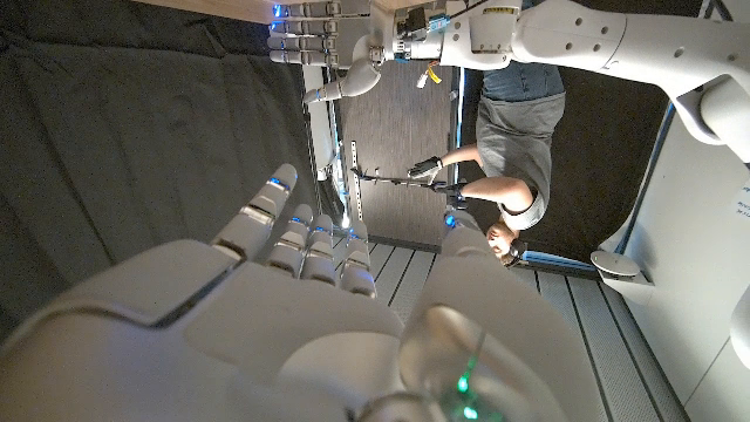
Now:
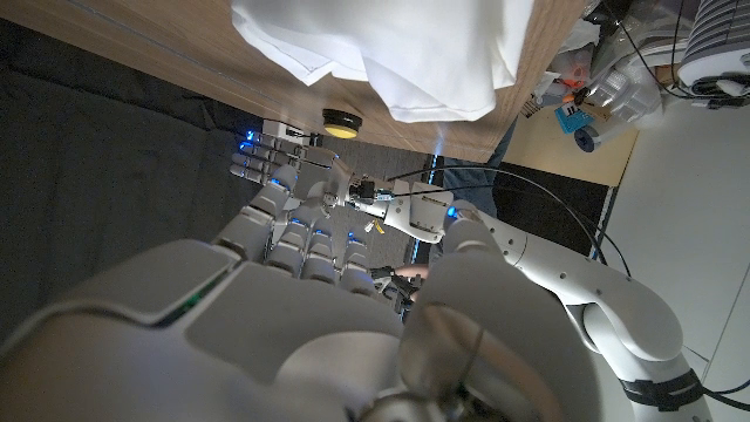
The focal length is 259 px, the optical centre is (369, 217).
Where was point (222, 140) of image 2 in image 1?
[238, 65]
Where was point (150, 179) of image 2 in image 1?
[192, 126]
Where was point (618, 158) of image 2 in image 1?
out of view
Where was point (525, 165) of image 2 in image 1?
out of view
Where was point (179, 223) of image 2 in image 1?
[232, 163]
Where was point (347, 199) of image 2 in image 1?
[395, 48]
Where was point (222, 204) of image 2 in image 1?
[260, 136]
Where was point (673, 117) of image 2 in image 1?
out of view
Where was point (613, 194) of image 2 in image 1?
out of view
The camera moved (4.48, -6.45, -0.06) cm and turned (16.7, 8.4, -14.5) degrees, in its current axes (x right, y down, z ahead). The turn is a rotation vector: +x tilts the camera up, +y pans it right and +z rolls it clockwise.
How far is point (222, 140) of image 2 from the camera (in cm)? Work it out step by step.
Same point in image 1: (238, 65)
Lens distortion: small, but non-square pixels can throw off triangulation
Depth ≈ 83.9 cm
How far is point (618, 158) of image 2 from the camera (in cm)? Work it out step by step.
Same point in image 1: out of view, so can't triangulate
Depth ≈ 118.5 cm
